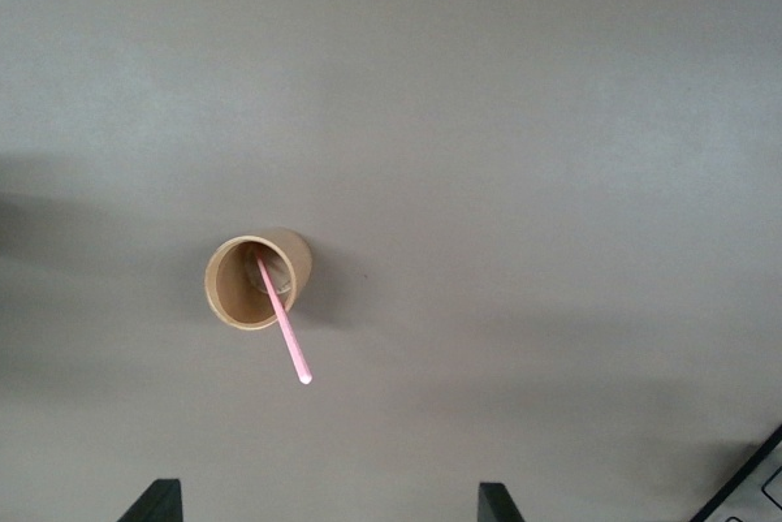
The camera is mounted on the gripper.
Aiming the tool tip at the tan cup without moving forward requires 11.6 centimeters left and 4.6 centimeters up.
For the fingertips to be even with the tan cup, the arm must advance 32.7 centimeters.
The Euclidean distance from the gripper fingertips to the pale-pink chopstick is 20.5 centimeters.
